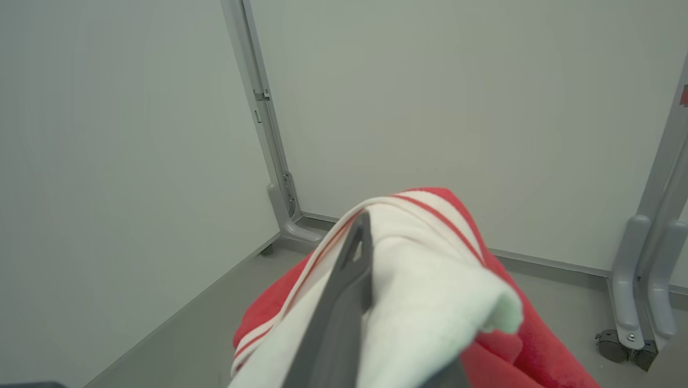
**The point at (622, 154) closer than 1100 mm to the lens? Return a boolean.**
True

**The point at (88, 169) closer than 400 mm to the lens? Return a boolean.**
False

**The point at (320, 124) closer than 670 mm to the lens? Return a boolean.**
False

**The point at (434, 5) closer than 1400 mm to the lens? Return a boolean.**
True

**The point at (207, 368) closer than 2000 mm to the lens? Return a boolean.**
True

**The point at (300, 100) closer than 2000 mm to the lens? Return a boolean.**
True

